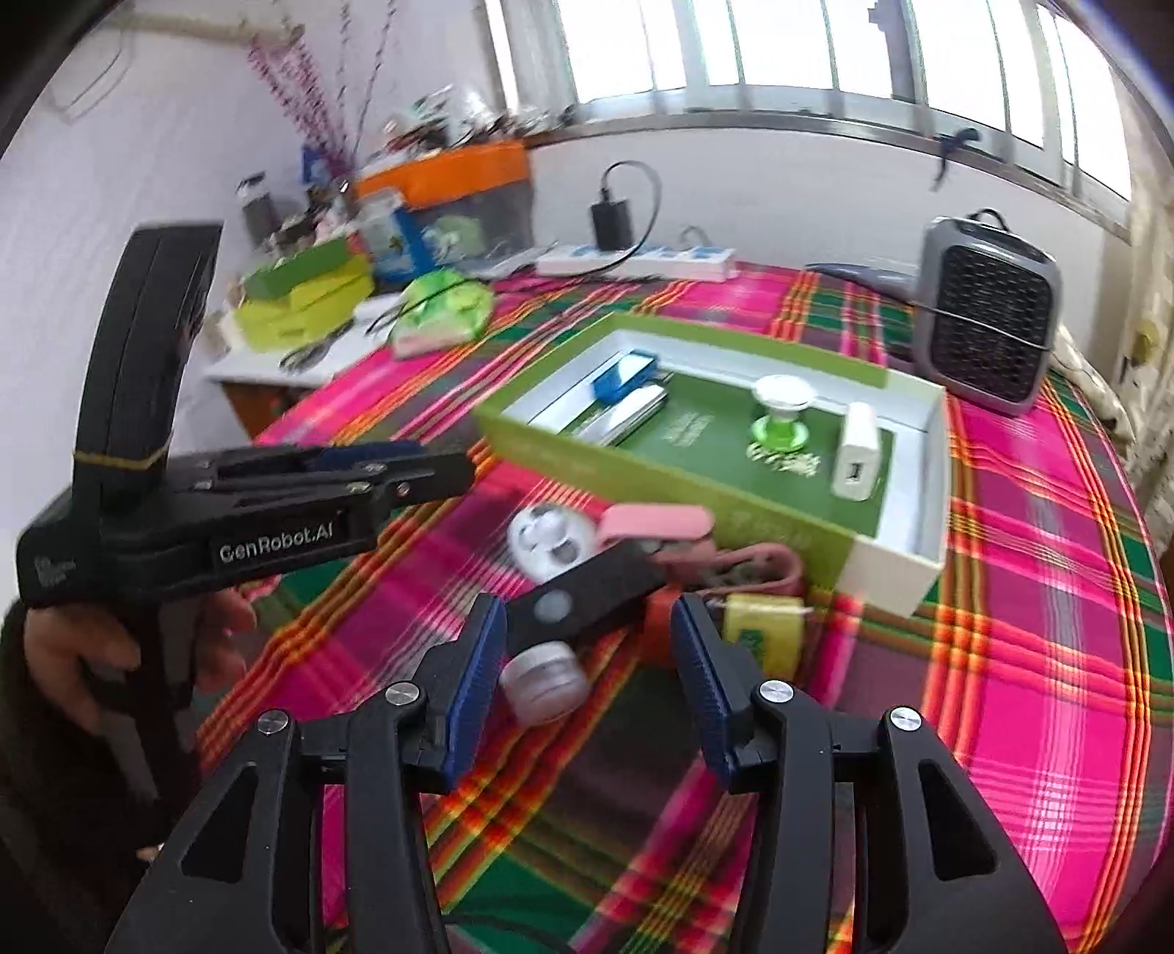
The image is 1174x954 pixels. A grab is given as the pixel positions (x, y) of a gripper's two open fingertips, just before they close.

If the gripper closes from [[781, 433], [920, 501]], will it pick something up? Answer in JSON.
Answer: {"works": false, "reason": "blocked"}

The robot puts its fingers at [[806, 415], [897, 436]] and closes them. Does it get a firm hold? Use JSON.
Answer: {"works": false, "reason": "misses"}

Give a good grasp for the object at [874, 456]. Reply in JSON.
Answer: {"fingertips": [[814, 456], [885, 473]]}

